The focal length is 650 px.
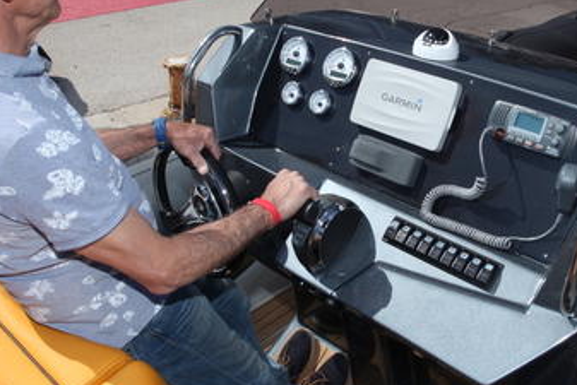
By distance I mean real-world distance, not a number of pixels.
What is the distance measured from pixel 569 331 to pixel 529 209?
1.29 feet

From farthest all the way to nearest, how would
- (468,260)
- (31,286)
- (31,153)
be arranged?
(468,260) > (31,286) > (31,153)

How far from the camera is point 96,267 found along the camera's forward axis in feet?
4.52

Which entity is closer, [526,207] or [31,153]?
[31,153]

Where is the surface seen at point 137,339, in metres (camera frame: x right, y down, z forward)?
(-0.33, 0.33, 1.48)

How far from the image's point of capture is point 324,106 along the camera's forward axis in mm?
2052

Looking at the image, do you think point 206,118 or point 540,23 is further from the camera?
point 206,118

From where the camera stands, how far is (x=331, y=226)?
171 centimetres

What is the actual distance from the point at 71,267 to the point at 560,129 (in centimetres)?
119

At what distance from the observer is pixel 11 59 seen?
1.19 metres

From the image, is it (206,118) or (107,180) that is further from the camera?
(206,118)

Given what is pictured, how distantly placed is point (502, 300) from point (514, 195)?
12.4 inches

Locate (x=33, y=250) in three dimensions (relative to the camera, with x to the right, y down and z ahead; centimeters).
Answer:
(-49, 11, 130)

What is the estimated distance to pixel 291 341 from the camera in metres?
2.26

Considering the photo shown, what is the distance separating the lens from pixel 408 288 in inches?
66.0

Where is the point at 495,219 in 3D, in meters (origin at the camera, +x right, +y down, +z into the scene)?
(0.57, 0.07, 1.74)

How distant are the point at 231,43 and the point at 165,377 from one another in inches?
47.0

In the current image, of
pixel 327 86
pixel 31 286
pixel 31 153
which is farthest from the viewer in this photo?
pixel 327 86

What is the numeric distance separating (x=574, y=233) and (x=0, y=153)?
127 centimetres

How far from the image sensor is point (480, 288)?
1587 millimetres

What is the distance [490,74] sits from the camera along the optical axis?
1779mm

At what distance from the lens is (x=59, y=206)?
1158 millimetres

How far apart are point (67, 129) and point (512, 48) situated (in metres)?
1.32
